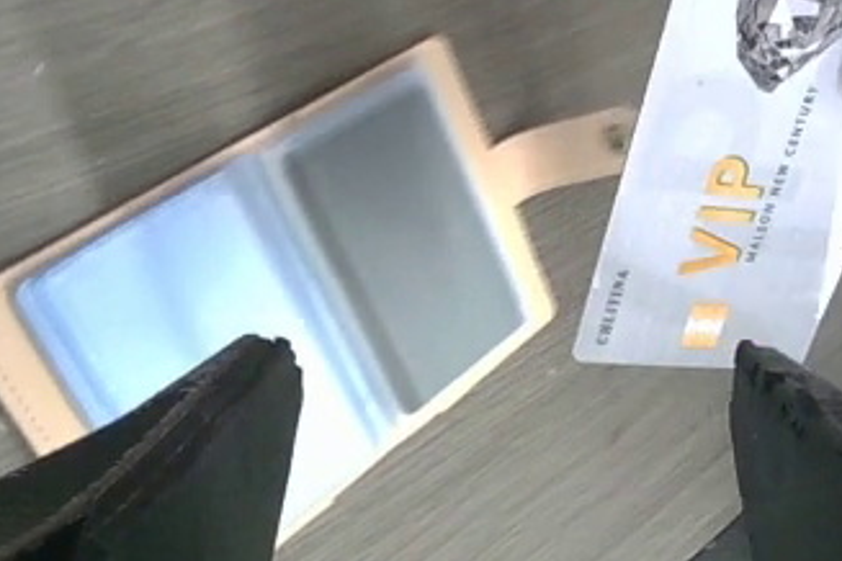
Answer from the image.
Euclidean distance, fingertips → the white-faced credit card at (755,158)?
7.0cm.
